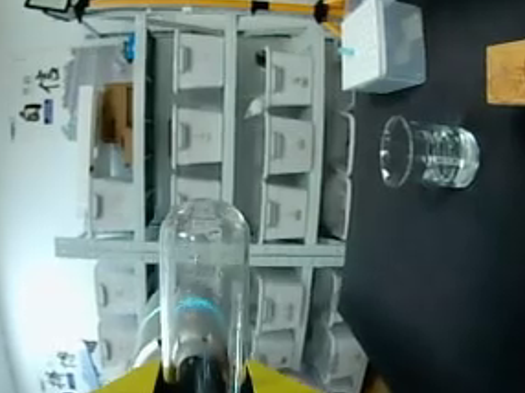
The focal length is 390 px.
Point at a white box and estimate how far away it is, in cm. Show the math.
Position in the image: (195, 125)
Opposite edges: (197, 109), (197, 164)
Size in the image = 164 - 109 = 55 px
Actual size ~ 25.7 cm
Depth = focal length * actual size / size in the image = 390 * 25.7 / 55 = 182.2 cm
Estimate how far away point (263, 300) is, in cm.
185.8
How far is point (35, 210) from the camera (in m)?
2.39
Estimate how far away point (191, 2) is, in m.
1.50
